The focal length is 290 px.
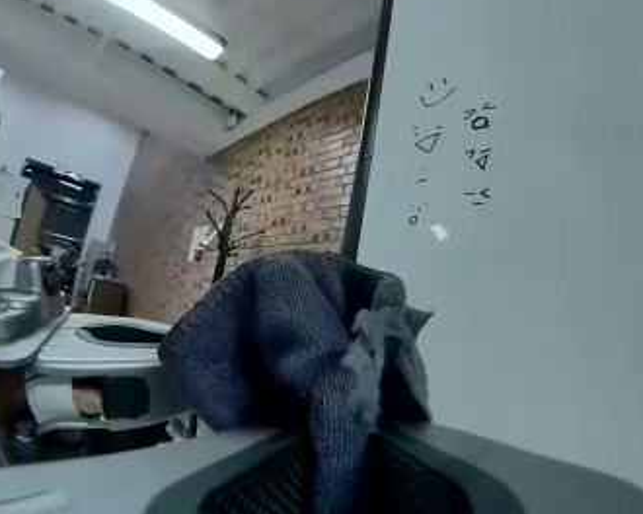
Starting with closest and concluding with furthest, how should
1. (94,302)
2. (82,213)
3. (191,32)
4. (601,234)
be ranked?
(601,234), (191,32), (94,302), (82,213)

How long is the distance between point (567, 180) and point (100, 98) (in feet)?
9.566

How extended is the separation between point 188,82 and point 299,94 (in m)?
1.026

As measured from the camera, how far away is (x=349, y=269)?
114mm

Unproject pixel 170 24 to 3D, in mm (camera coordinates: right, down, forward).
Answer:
(-808, -1222, 1261)

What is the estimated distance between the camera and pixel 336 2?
140.2 centimetres

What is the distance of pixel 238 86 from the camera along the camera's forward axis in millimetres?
2183

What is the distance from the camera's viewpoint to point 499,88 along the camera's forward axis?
240 mm

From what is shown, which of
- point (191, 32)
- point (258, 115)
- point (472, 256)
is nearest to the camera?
point (472, 256)

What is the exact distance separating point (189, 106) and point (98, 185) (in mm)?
3755

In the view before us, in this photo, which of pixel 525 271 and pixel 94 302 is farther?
pixel 94 302

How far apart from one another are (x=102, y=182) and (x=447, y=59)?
6.113 meters

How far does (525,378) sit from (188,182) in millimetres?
3107

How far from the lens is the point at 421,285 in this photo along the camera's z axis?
10.02 inches

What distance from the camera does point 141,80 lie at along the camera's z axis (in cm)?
194.2

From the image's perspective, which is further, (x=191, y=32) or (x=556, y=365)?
(x=191, y=32)

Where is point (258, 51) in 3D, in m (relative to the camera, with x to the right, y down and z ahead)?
(-0.460, -1.438, 1.847)

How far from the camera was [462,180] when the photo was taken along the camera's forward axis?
0.812 feet

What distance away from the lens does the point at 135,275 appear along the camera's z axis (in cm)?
330.6

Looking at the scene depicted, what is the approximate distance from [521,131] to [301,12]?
6.192ft

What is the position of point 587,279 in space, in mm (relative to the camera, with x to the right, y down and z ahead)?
(191, 14, 165)

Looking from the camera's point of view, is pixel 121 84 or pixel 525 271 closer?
pixel 525 271

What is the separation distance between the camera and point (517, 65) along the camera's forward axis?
0.761 feet
